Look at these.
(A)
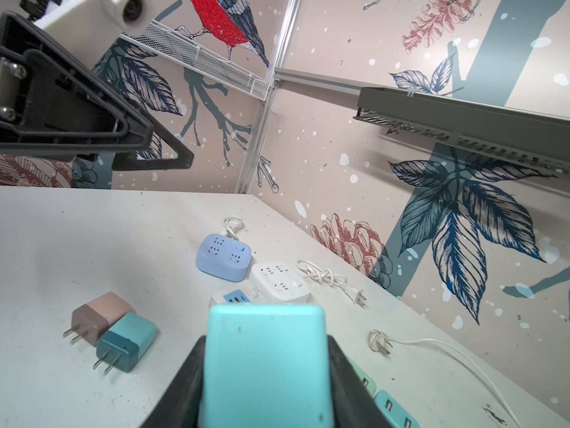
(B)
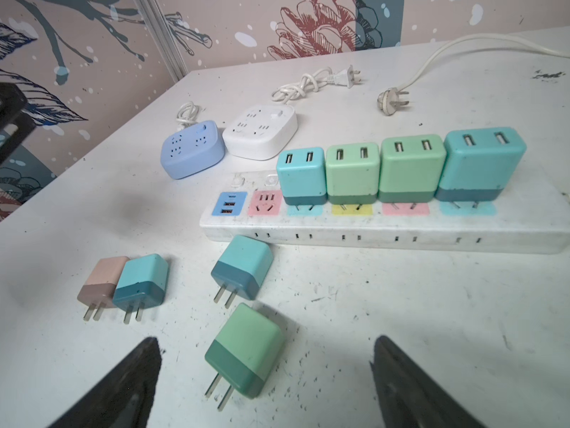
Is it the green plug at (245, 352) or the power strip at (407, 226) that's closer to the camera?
green plug
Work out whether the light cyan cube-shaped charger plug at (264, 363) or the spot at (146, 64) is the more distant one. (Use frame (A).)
spot at (146, 64)
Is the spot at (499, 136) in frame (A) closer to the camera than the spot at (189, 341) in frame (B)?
No.
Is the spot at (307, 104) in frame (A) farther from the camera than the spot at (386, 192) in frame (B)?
Yes.
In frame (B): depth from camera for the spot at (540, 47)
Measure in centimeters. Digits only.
35.1
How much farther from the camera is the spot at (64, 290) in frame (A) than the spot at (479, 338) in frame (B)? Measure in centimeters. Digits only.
12.3
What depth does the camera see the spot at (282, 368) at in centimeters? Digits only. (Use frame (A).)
7.3
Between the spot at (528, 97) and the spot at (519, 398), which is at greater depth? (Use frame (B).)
spot at (528, 97)
